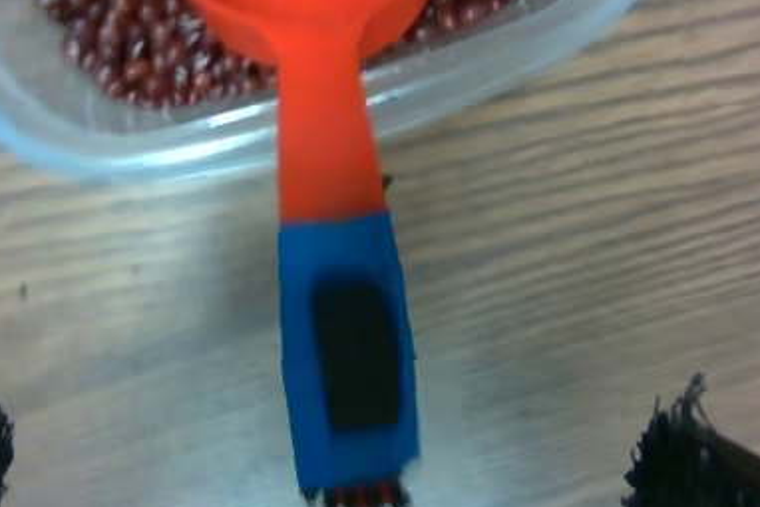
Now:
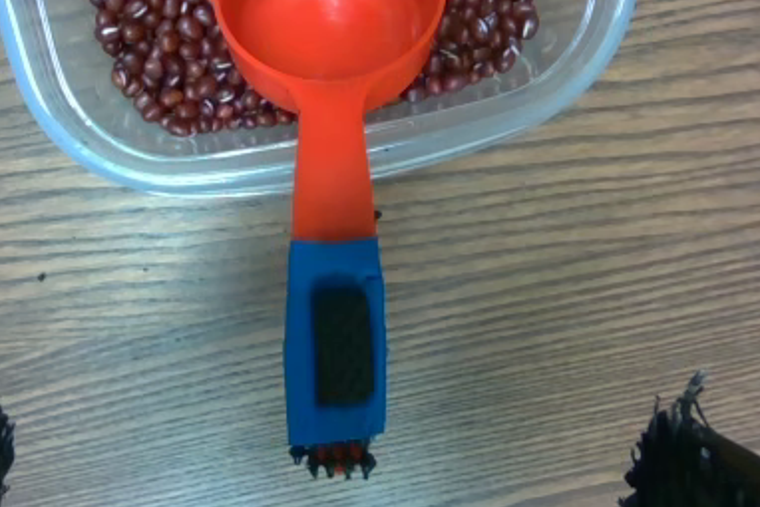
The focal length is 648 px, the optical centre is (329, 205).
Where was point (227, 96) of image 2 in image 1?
[202, 59]
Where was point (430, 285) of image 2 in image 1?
[465, 259]
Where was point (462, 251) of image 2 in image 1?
[499, 217]
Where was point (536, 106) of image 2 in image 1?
[578, 24]
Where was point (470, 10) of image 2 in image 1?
out of view
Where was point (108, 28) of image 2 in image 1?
out of view
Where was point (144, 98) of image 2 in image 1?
[104, 71]
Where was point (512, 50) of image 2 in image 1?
out of view
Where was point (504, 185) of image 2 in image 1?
[542, 135]
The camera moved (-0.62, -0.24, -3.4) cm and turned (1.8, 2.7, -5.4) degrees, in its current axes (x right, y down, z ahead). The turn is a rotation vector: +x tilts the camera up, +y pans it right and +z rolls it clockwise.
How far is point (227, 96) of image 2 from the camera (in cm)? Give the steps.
Same point in image 1: (202, 59)
Lens distortion: small
Without the rotation = (202, 59) rotated by (-1.8, -2.7, 5.4) degrees = (184, 66)
Disparity in x = 184 - 227 = -43 px
Pixels from centre = 184 - 329 = -145 px
Depth = (focal length * move right - pixels from centre * move ahead) / disparity = (648 * (-0.62) - (-145) * (-3.4)) / (-43) = (-401.76 - 493) / (-43) = -894.76 / (-43) = 20.8 cm
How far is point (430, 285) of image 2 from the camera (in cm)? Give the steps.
Same point in image 1: (465, 259)
Lens distortion: small
Without the rotation = (465, 259) rotated by (-1.8, -2.7, 5.4) degrees = (427, 290)
Disparity in y = 290 - 285 = 5 px, too small to triangulate
Depth by eye ≈ 24.8 cm
